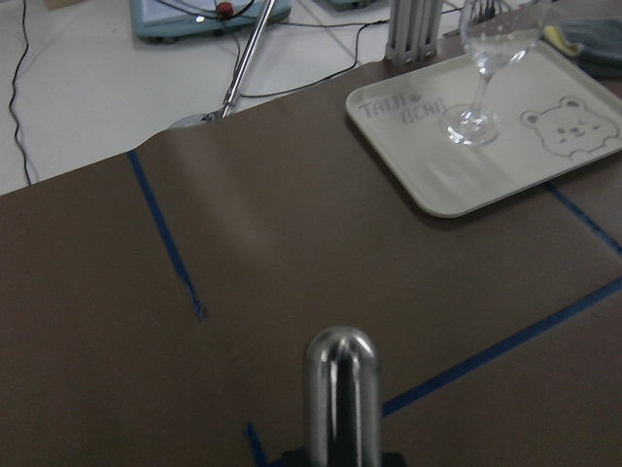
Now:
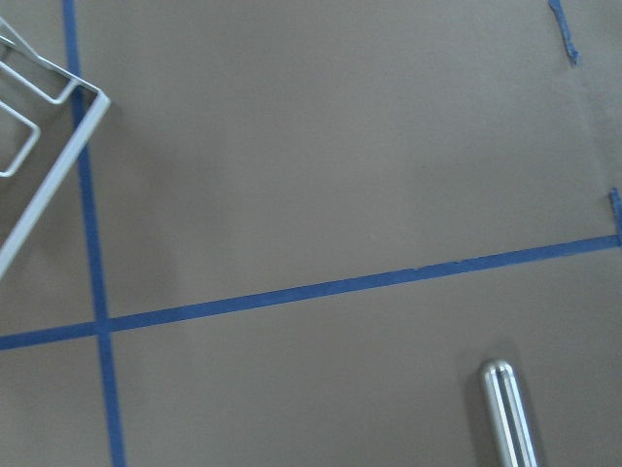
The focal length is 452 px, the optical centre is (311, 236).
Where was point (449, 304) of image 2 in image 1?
out of view
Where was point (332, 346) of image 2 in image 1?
out of view
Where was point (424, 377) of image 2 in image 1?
out of view
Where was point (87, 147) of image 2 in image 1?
out of view
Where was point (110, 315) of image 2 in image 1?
out of view
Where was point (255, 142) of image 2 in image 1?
out of view
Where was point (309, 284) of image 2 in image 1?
out of view
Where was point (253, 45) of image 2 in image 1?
out of view
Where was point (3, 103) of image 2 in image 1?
out of view
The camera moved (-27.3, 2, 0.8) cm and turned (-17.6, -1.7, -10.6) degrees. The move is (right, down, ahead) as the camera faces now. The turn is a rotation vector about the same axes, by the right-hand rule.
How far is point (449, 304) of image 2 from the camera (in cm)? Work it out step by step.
Match in image 1: out of view, so can't triangulate
Estimated depth ~ 34.9 cm
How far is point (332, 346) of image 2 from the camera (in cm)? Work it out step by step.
Match in image 1: out of view, so can't triangulate
Estimated depth ~ 34.5 cm
